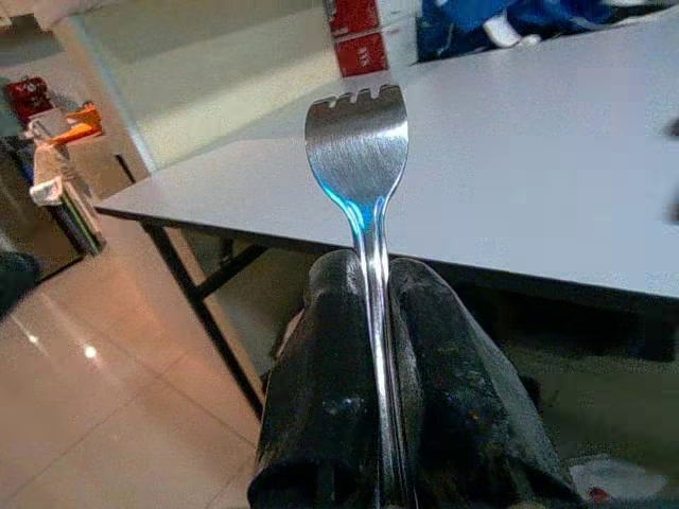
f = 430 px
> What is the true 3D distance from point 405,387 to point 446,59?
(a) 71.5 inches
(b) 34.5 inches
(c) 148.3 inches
(b) 34.5 inches
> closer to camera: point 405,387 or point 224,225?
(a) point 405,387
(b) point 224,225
(a) point 405,387
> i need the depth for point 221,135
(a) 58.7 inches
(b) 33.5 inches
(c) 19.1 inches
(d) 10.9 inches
(b) 33.5 inches
